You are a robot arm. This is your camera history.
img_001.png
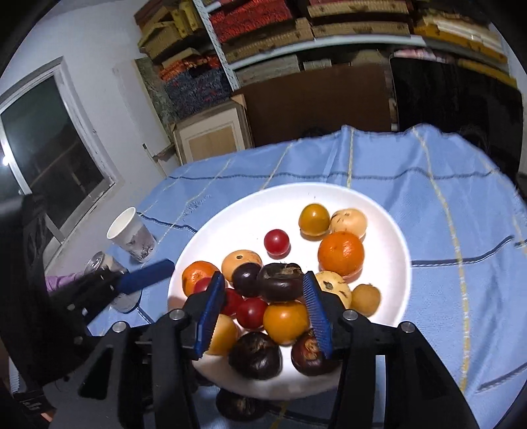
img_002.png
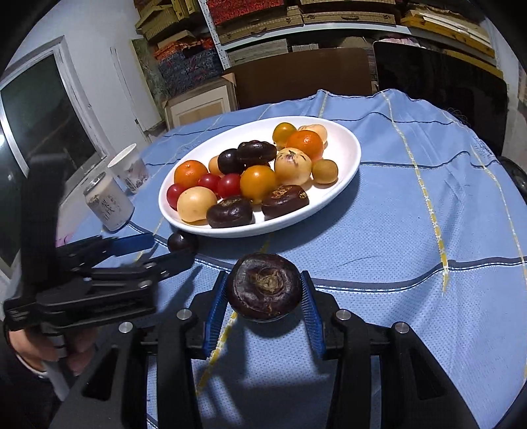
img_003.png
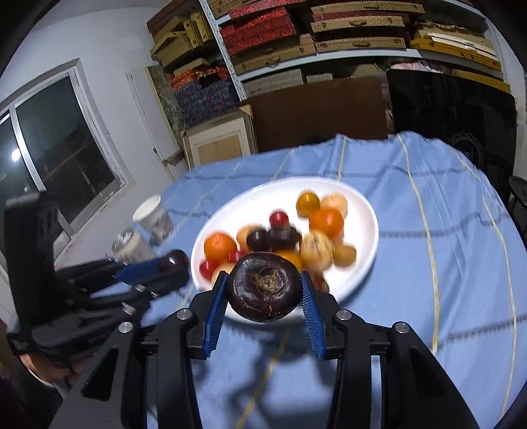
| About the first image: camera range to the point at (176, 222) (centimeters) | 37.8 |
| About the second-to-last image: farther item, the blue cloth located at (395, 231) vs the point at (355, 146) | point at (355, 146) |
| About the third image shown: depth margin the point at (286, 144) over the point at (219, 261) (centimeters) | 97.8 |
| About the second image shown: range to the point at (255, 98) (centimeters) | 110.7 |
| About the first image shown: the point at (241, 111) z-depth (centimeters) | 107.5 |
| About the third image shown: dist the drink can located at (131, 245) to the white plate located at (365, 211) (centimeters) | 35.5 |
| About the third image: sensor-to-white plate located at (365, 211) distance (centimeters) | 24.3 |
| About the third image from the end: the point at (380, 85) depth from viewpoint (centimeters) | 73.1 |
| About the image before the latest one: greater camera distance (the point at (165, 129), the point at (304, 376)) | point at (165, 129) |
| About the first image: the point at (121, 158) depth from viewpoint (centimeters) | 107.1 |
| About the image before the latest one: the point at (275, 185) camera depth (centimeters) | 18.9 |
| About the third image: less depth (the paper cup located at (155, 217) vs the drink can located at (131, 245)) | drink can |
